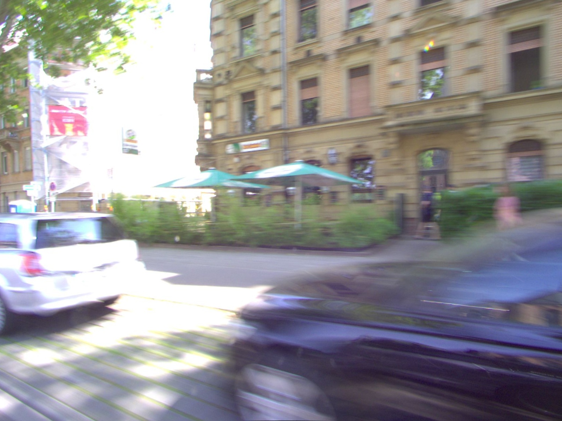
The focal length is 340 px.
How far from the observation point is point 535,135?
39.9ft

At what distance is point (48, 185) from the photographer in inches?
998

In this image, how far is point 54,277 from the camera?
4.16 metres

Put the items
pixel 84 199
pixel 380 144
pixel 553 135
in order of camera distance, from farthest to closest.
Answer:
pixel 84 199, pixel 380 144, pixel 553 135

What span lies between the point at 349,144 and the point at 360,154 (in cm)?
68

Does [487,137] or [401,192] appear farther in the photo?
[401,192]

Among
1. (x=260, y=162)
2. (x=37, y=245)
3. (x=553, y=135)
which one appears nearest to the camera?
(x=37, y=245)

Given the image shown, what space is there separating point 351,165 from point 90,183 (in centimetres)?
2247

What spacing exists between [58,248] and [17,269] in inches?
18.2

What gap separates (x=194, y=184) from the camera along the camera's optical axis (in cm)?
1422

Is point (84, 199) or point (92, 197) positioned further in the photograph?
point (84, 199)

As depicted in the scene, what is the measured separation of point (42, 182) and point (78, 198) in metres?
3.48

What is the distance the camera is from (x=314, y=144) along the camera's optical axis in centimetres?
1644

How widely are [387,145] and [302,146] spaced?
4.09 metres

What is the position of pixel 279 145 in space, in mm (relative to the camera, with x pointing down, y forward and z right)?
(-3104, 17279, -83)

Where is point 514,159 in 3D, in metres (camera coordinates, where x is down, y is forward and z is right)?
(-1.82, 12.78, 8.66)

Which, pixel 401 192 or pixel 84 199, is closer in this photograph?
pixel 401 192

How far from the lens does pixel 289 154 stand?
56.2ft

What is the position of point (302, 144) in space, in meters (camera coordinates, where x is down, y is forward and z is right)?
(-3.08, 16.81, 1.04)

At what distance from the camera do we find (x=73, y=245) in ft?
14.4

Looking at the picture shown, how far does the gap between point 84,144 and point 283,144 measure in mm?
17224

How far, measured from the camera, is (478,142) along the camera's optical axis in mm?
12705

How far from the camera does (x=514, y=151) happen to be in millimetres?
12685
